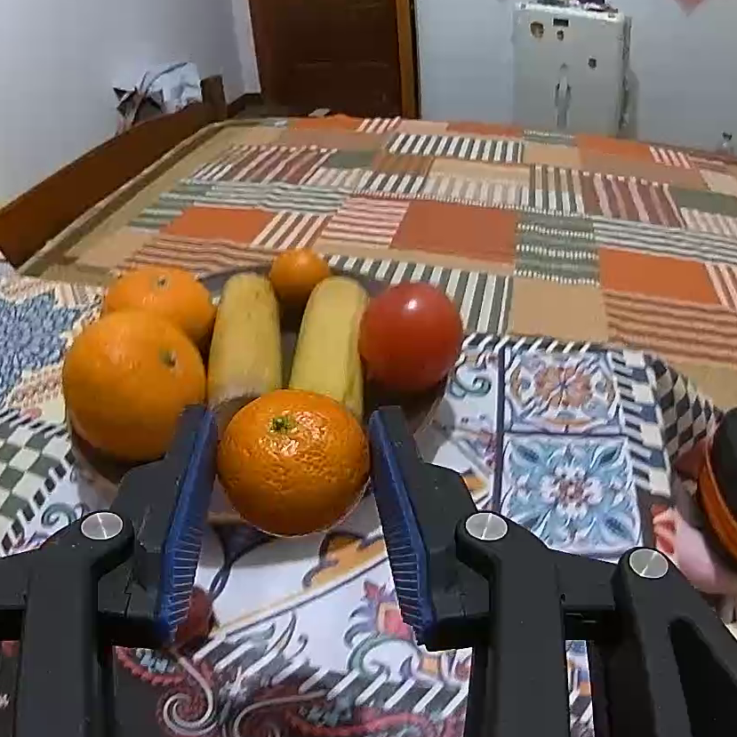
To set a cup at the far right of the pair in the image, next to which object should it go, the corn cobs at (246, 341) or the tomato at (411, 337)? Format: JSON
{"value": "the tomato"}
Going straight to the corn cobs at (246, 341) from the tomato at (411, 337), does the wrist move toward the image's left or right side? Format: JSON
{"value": "left"}
